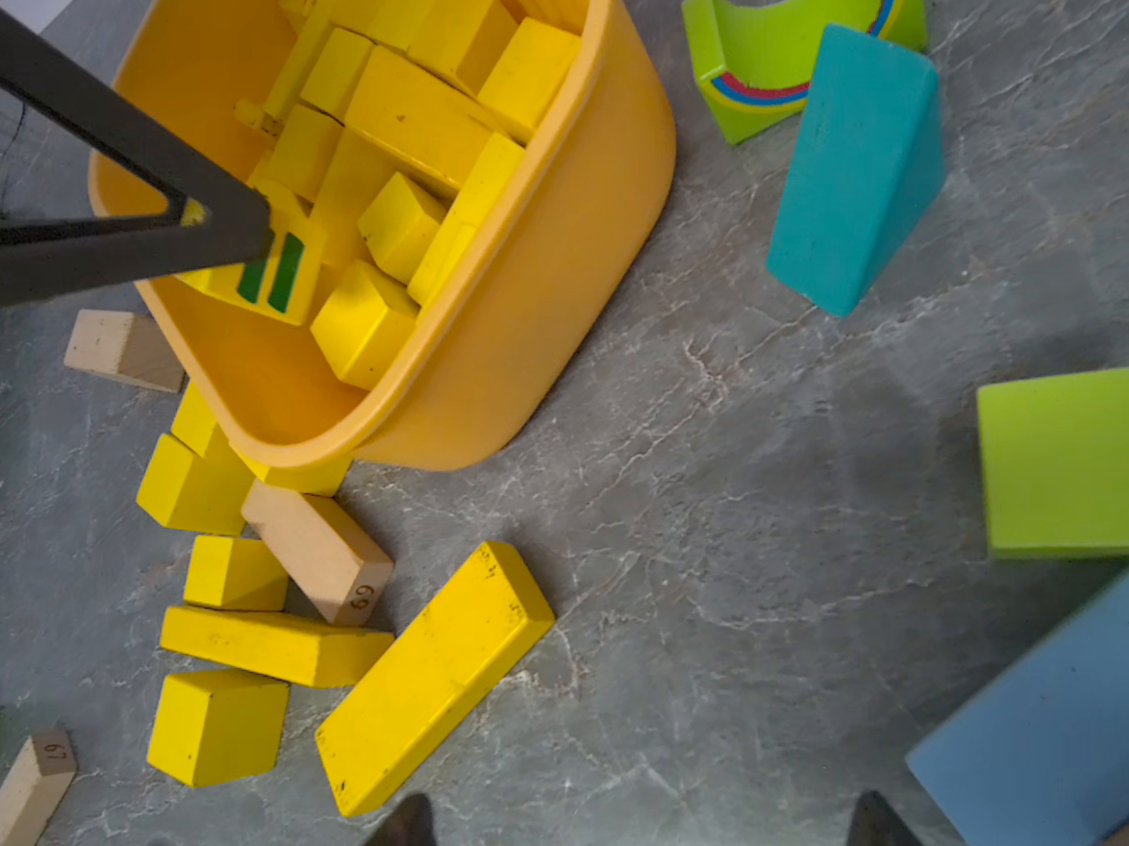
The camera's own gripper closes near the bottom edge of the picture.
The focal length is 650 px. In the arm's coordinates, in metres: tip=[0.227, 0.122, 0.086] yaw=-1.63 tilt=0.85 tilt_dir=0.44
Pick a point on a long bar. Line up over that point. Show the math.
Long bar: pixel (430, 678)
Where the gripper would land: (782, 762)
Error right in the picture: about -0.103 m
Error up in the picture: about 0.016 m
Picture right, in the arm's axes = (cos(yaw), sin(yaw)) = (cos(-1.63), sin(-1.63)) = (-0.059, -0.998)
Picture up, in the arm's axes = (-sin(yaw), cos(yaw)) = (0.998, -0.059)
Move = error right * picture right + error up * picture up = -0.103 * (-0.059, -0.998) + 0.016 * (0.998, -0.059) = (0.022, 0.102) m
New position = tip + move = (0.227, 0.122) + (0.022, 0.102) = (0.249, 0.224) m
Distance to move = sqrt(0.022^2 + 0.102^2) = 0.104 m
Lined up to begin with (within 0.02 m)? 0.104 >= 0.02, so no
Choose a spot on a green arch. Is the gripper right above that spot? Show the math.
Green arch: pixel (795, 38)
Where the gripper would land: (782, 762)
Error right in the picture: about 0.017 m
Error up in the picture: about 0.179 m
Picture right, in the arm's axes = (cos(yaw), sin(yaw)) = (cos(-1.63), sin(-1.63)) = (-0.059, -0.998)
Picture up, in the arm's axes = (-sin(yaw), cos(yaw)) = (0.998, -0.059)
Move = error right * picture right + error up * picture up = 0.017 * (-0.059, -0.998) + 0.179 * (0.998, -0.059) = (0.178, -0.028) m
New position = tip + move = (0.227, 0.122) + (0.178, -0.028) = (0.405, 0.094) m
Distance to move = sqrt(0.178^2 + (-0.028)^2) = 0.180 m
Lined up (within 0.02 m)? 0.180 >= 0.02, so no
